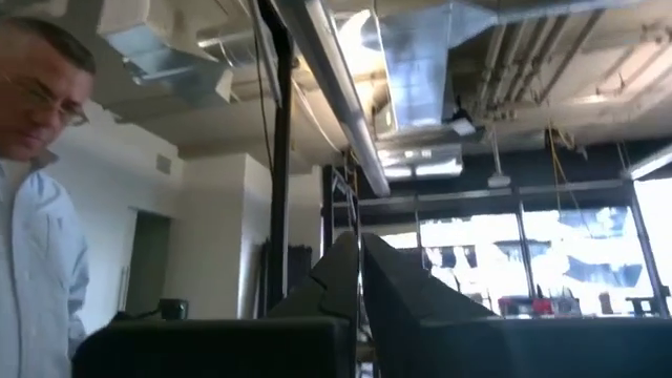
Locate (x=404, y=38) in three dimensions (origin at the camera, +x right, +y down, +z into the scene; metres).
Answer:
(0.446, -0.939, 2.141)

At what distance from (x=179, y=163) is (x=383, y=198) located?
3.115 m

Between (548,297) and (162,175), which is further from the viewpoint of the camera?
(162,175)

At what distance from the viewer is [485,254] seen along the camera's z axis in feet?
15.048

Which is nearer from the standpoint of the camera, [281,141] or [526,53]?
[281,141]

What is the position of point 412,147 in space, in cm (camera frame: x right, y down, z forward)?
(96.8, -49.5, 423.3)

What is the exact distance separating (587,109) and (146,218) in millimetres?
5517

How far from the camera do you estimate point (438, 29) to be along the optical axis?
2064 millimetres

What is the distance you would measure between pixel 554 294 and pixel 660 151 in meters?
1.993

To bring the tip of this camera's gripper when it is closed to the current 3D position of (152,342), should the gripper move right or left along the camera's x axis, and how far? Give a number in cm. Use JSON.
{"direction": "left", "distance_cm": 2.9}

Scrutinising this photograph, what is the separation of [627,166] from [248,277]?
5078mm

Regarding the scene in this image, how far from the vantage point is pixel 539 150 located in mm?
4679

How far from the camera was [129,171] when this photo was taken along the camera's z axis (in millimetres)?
4253

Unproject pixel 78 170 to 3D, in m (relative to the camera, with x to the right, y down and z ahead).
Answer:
(-2.779, -0.182, 3.674)

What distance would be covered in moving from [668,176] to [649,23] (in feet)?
7.754

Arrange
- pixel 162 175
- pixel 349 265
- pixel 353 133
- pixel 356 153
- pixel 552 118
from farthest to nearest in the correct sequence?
pixel 162 175 > pixel 552 118 > pixel 356 153 > pixel 353 133 > pixel 349 265

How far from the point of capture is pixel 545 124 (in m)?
3.978

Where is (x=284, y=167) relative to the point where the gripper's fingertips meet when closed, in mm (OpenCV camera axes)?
(-141, -71, 785)

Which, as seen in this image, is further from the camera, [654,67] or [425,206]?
[425,206]

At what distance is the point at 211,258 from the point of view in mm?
4672

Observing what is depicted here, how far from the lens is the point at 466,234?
15.520ft

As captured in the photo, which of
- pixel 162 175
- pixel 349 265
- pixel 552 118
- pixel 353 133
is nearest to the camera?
pixel 349 265

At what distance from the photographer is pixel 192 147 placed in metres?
5.062

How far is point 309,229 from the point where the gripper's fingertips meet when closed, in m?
5.173

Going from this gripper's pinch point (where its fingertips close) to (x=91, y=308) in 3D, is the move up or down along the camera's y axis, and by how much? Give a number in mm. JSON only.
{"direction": "down", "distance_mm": 1280}

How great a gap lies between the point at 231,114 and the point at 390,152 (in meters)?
2.039

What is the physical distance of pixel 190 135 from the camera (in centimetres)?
472.7
